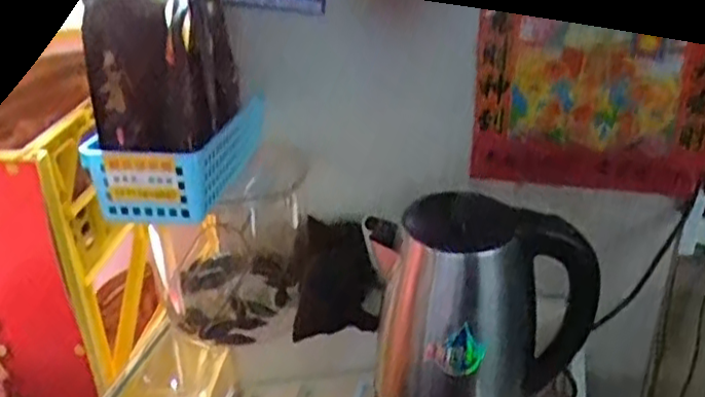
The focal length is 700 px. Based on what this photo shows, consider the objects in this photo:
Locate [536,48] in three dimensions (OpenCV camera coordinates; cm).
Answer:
(21.1, -17.1, 80.2)

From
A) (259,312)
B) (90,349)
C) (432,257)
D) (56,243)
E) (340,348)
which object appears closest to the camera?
(432,257)

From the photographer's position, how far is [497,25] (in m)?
0.793

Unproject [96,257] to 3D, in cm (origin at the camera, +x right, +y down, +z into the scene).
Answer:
(-30.5, 7.0, 83.2)

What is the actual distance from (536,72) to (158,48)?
451 millimetres

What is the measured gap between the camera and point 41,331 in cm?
78.4

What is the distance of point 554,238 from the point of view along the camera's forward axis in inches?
26.02

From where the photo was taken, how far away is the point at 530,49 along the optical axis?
80.6 centimetres

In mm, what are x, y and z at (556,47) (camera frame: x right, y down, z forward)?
(230, -170, 791)

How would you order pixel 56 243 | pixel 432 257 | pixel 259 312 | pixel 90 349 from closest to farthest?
1. pixel 432 257
2. pixel 56 243
3. pixel 90 349
4. pixel 259 312

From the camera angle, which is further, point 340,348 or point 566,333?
point 340,348

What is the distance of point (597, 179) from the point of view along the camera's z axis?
1049mm

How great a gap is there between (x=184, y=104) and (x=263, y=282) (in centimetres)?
37.0

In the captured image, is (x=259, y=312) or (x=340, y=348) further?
(x=340, y=348)

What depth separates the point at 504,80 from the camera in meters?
0.847

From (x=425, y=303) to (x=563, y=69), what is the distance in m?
0.353

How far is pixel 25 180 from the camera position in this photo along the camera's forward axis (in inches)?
27.25

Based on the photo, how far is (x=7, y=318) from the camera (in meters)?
0.781

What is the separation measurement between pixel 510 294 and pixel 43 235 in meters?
0.475

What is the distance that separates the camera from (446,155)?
0.916m

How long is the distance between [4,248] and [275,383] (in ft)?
1.668

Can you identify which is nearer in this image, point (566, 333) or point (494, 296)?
point (494, 296)

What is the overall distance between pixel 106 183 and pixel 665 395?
2.993ft
